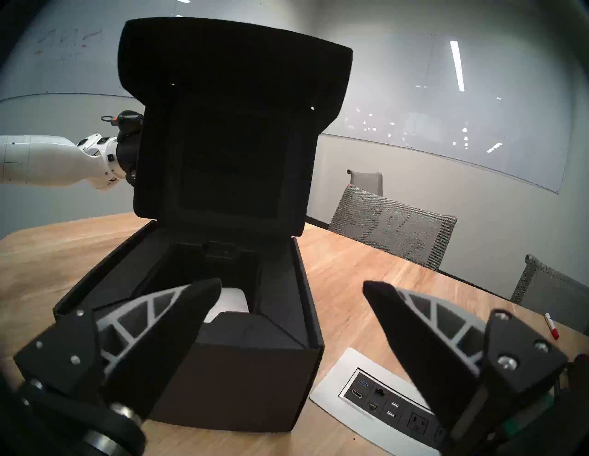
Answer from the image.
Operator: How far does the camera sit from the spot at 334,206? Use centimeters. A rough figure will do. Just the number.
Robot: 284
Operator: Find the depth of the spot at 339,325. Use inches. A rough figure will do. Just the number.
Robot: 16
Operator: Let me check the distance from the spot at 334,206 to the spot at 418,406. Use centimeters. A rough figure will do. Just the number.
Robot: 265
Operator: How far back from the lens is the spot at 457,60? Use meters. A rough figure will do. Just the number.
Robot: 1.72
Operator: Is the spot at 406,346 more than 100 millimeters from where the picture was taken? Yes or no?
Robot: No.
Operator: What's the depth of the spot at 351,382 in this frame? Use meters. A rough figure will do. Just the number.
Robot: 0.29
